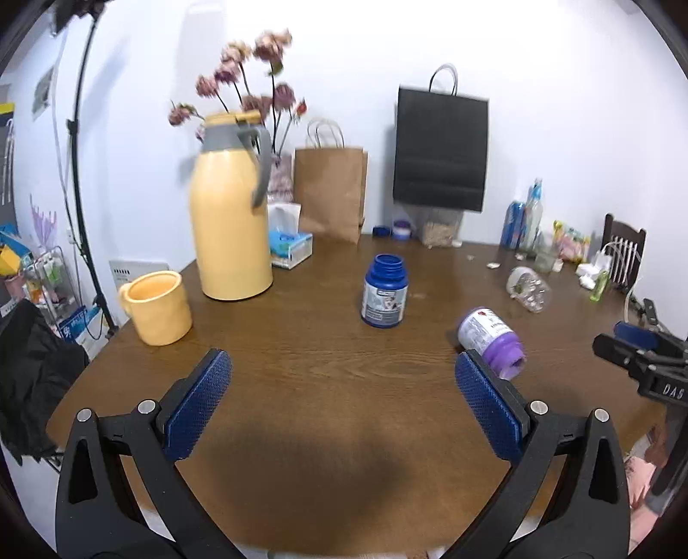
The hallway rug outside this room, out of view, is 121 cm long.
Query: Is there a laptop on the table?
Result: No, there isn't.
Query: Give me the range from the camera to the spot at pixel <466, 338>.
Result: 315mm
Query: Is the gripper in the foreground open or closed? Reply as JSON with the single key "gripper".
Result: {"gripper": "open"}
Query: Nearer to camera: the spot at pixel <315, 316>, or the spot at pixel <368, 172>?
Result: The spot at pixel <315, 316>
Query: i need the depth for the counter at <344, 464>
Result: 194mm
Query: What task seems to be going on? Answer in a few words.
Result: Handling bottles on a table
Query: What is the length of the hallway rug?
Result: The hallway rug is 121 cm long.
